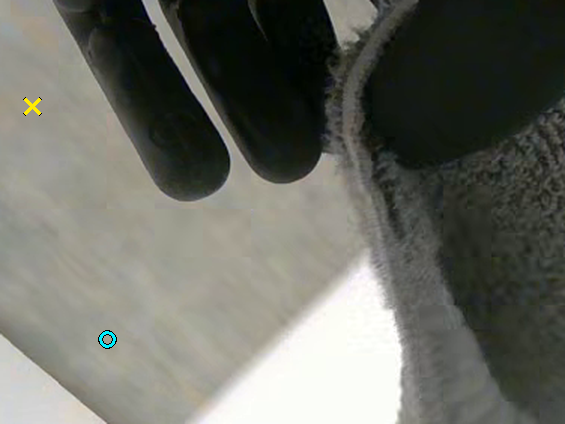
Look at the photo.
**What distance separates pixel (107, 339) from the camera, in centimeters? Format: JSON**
{"value_cm": 73.0}

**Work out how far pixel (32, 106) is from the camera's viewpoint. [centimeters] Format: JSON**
{"value_cm": 67.6}

